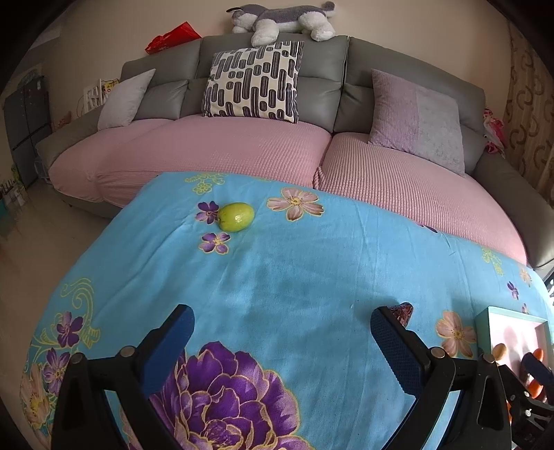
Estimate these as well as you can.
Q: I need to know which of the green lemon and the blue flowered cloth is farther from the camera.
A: the green lemon
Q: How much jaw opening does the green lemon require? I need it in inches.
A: 1.9 inches
